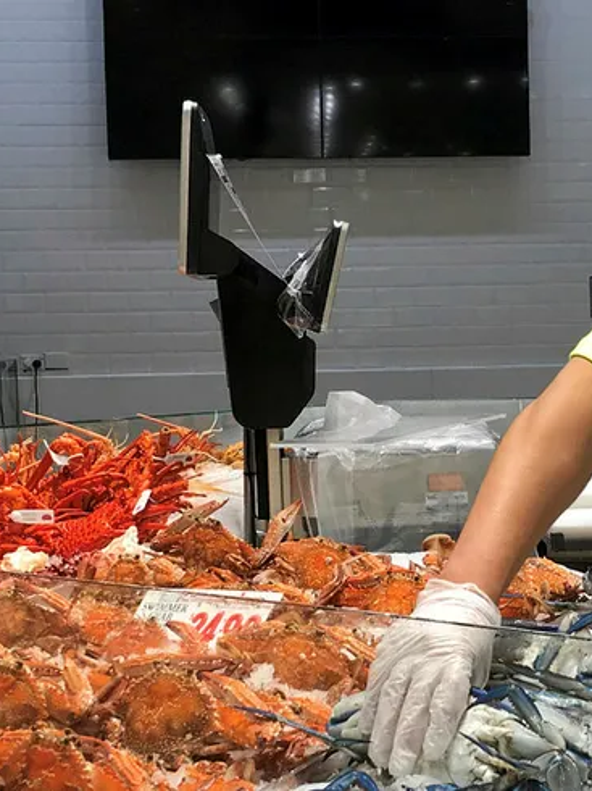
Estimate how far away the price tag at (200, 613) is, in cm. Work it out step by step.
Endpoints: (134, 616), (269, 618)
Actual span ≈ 11.7 cm
Apparent span = √((269 - 134)² + (618 - 616)²) = 135 px
Focal length ≈ 1190 px
Depth = focal length · actual span / apparent span = 1190 · 11.7 / 135 = 103.1 cm
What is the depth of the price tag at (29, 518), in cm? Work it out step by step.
Endpoints: (9, 517), (55, 517)
Actual span ≈ 7.7 cm
Apparent span = 55 - 9 = 46 px
Depth = focal length · actual span / apparent span = 1190 · 7.7 / 46 = 199.2 cm
